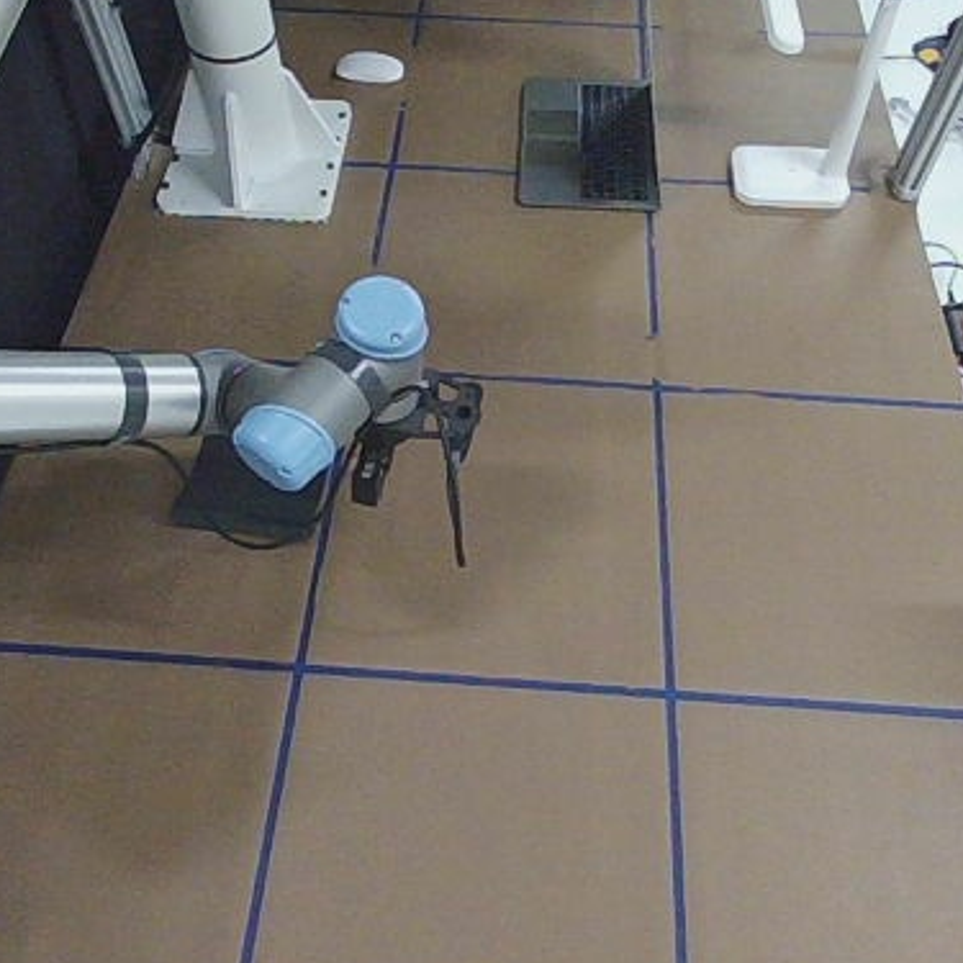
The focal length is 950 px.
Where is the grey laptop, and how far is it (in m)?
(579, 145), 1.496 m
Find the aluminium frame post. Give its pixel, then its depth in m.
(941, 116), 1.315 m
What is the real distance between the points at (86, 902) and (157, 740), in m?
0.15
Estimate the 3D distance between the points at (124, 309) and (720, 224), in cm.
86.5
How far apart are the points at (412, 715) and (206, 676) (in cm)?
22.6
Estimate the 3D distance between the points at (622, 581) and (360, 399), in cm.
43.7
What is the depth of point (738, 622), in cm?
105.4
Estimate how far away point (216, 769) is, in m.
0.96
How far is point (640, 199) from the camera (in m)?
1.44
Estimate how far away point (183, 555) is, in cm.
110.2
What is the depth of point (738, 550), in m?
1.10
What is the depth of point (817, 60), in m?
1.63
